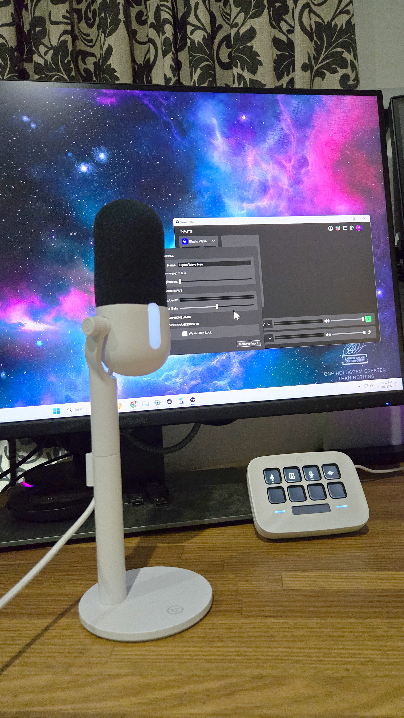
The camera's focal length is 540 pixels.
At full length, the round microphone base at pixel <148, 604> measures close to 8 centimeters.
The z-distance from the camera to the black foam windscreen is 33 centimeters.
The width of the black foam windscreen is 4 centimeters.
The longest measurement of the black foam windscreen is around 6 centimeters.
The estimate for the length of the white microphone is 27 centimeters.
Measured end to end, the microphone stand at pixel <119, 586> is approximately 20 centimeters.
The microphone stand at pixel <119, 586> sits 35 centimeters from the camera.
